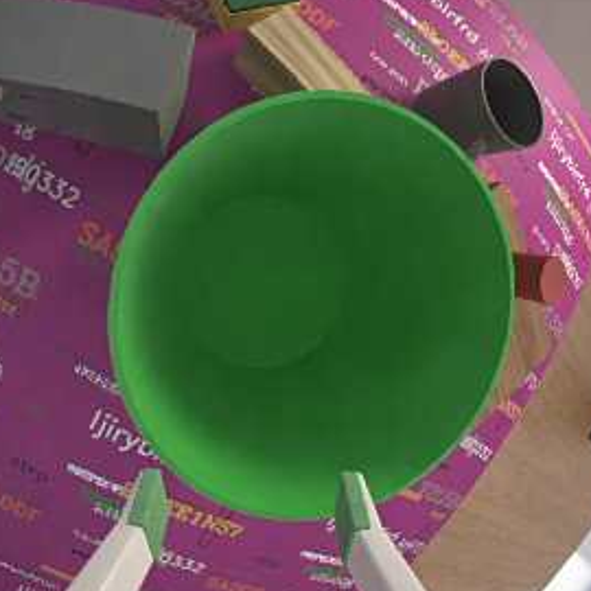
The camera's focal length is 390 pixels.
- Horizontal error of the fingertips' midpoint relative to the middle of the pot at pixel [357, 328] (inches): 2.9
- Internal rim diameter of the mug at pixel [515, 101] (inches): 2.9
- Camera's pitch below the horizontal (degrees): 70
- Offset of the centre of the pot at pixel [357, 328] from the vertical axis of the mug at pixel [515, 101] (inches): 9.3
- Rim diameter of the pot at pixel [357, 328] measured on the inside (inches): 7.4
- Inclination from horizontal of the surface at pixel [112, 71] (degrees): 0
